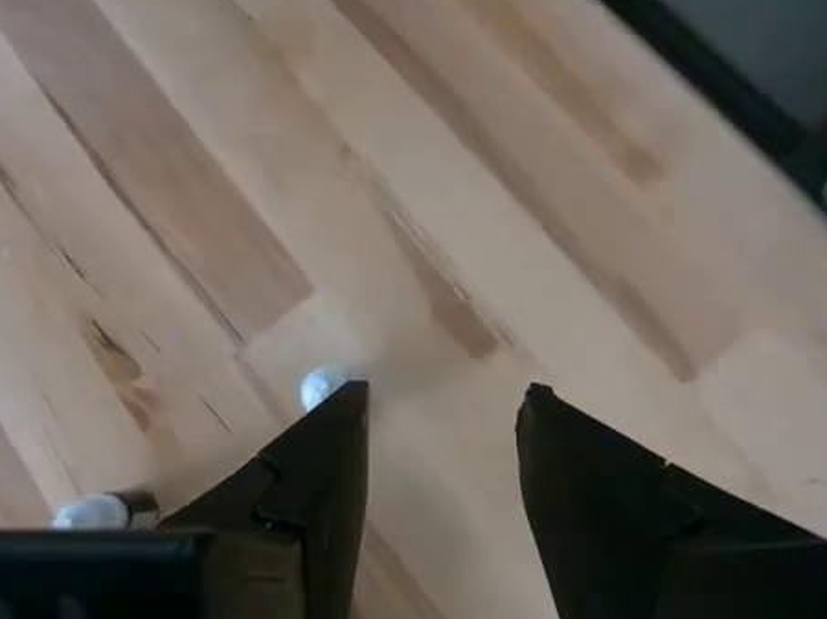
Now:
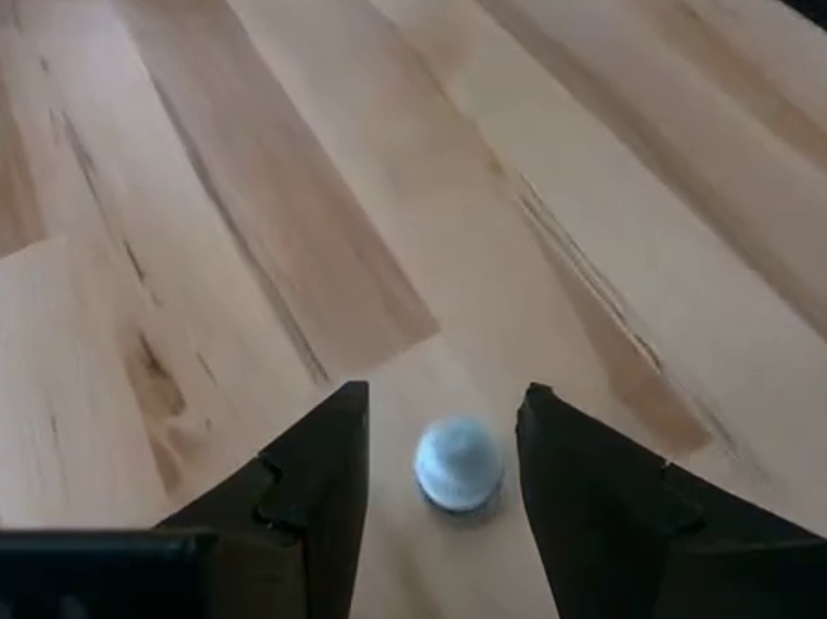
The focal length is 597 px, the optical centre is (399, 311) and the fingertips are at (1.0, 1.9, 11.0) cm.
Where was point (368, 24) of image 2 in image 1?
[228, 20]
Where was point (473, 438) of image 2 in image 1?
[347, 370]
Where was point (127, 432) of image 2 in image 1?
[103, 396]
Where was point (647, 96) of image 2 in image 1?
[462, 76]
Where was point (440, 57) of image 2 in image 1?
[294, 51]
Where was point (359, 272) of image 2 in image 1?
[251, 253]
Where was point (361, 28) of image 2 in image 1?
[222, 24]
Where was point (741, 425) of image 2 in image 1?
[520, 333]
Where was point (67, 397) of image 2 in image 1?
[50, 377]
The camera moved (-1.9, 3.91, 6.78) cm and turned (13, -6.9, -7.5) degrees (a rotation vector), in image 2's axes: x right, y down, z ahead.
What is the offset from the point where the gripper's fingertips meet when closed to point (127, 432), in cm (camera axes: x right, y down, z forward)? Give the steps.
In image 1: (103, 396)
Lens distortion: small
With the camera's turn undone = (103, 396) rotated by (-13, 6.9, 7.5) degrees = (158, 497)
Disparity in y = 497 − 432 = 65 px
Pixels from centre = 497 − 311 = 186 px
Depth = (focal length × move down − pixels from centre × move ahead) ÷ disparity = (597 × 3.91 − 186 × 6.78) ÷ 65 = (2334.27 − 1261.08) ÷ 65 = 1073.19 ÷ 65 = 16.5 cm
Right of the camera = (x − centre x) × depth ÷ focal length = (127 − 399) × 16.5 ÷ 597 = -7.5 cm
Down from the camera = (y − centre y) × depth ÷ focal length = (432 − 311) × 16.5 ÷ 597 = 3.3 cm
From the fingertips = (right, down, depth) − fingertips = (-7.5, 3.3, 16.5) − (1.0, 1.9, 11.0) = (-8.5, 1.4, 5.5) cm
Between the fingers? no
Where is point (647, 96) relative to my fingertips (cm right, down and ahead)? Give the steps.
In image 1: (462, 76)
Lens distortion: small
With the camera's turn undone = (462, 76) rotated by (-13, 6.9, 7.5) degrees = (551, 233)
Disparity in y = 233 − 96 = 137 px
Pixels from centre = 233 − 311 = -78 px
Depth = (focal length × move down − pixels from centre × move ahead) ÷ disparity = (597 × 3.91 − (-78) × 6.78) ÷ 137 = (2334.27 − (-528.84)) ÷ 137 = 2863.11 ÷ 137 = 20.9 cm
Right of the camera = (x − centre x) × depth ÷ focal length = (647 − 399) × 20.9 ÷ 597 = 8.7 cm
Down from the camera = (y − centre y) × depth ÷ focal length = (96 − 311) × 20.9 ÷ 597 = -7.5 cm
From the fingertips = (right, down, depth) − fingertips = (8.7, -7.5, 20.9) − (1.0, 1.9, 11.0) = (7.7, -9.4, 9.9) cm
Between the fingers? no
